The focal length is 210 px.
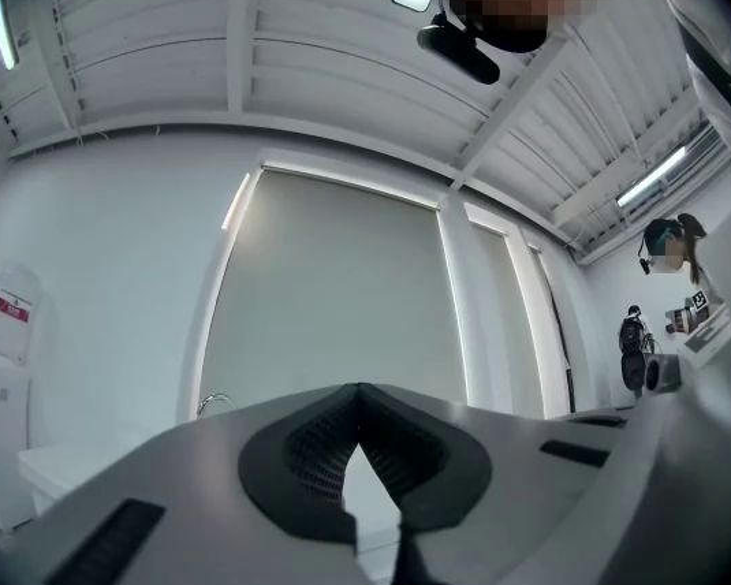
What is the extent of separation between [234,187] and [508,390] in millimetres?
2118

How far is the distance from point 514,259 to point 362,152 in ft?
6.29

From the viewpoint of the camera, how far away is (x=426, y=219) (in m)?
1.70

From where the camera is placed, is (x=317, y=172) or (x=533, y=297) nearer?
(x=317, y=172)

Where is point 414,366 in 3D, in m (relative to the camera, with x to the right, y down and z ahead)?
(0.286, 0.433, 1.151)

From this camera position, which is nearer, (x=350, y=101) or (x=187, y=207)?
(x=187, y=207)

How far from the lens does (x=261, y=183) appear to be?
4.200ft

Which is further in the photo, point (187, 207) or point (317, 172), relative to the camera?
point (317, 172)

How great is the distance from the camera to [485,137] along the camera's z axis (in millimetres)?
1324

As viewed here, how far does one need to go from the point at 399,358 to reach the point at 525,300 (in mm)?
1637

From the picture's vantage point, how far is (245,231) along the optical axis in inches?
43.78

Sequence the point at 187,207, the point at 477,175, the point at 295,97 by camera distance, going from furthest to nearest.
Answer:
1. the point at 477,175
2. the point at 295,97
3. the point at 187,207

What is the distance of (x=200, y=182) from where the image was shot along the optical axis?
0.94 metres

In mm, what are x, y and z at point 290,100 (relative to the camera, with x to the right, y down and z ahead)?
(-553, -1442, 1141)

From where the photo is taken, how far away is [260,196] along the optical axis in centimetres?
123.9

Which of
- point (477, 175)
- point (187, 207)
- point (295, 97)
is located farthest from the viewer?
point (477, 175)

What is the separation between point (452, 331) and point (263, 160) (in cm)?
187.7

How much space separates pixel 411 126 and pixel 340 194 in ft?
2.73

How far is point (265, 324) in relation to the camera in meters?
0.97

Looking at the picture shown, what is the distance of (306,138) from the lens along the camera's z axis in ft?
4.60

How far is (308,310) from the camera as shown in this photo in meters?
1.07

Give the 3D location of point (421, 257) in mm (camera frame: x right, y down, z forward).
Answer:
(418, -259, 1500)

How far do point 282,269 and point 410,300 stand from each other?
808 millimetres
